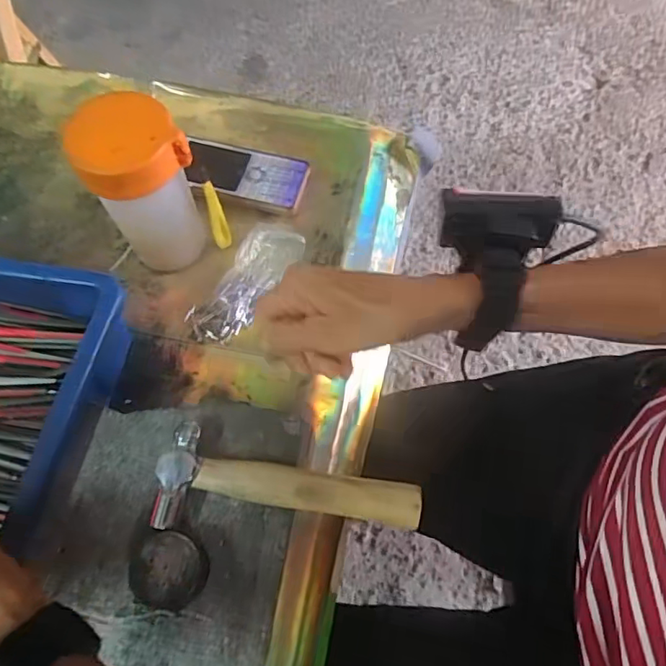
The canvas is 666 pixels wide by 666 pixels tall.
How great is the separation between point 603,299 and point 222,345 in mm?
271

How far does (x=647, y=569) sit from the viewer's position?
0.875 ft

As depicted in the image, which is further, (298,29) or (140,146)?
(298,29)

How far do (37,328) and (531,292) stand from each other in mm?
334

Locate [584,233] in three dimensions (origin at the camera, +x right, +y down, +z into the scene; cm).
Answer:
(52.7, -20.9, 112.8)

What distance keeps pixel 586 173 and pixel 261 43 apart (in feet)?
2.742

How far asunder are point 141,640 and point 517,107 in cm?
129.5

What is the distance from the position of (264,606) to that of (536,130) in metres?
1.213

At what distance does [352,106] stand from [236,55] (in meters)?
0.326

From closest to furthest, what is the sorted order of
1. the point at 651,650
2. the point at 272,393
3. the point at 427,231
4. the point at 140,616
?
the point at 651,650 → the point at 140,616 → the point at 272,393 → the point at 427,231

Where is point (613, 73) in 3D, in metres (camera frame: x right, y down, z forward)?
(0.674, -0.622, 1.294)

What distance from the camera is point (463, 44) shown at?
1.351 meters

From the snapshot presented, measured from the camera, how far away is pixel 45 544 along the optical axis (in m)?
0.307

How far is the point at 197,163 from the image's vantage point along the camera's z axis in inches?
18.59

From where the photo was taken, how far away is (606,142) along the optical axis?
1.199 m

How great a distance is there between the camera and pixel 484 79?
129.7 centimetres

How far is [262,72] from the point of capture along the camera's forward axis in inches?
51.14

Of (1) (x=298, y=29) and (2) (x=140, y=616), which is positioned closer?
(2) (x=140, y=616)

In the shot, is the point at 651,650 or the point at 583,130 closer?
the point at 651,650

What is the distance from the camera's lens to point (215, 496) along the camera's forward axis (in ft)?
1.037

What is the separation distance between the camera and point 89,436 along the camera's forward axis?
1.110ft

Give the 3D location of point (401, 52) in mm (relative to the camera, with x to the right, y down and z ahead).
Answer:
(170, -692, 1330)

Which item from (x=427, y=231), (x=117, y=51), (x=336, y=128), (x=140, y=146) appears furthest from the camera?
(x=117, y=51)
